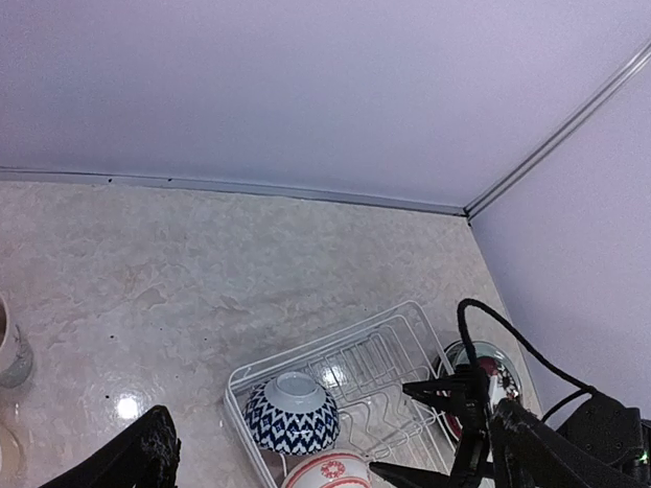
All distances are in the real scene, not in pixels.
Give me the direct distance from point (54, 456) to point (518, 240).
about 103.8 cm
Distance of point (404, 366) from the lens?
about 59.8 cm
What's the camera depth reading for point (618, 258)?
about 63.9 cm
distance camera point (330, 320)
about 58.1 cm
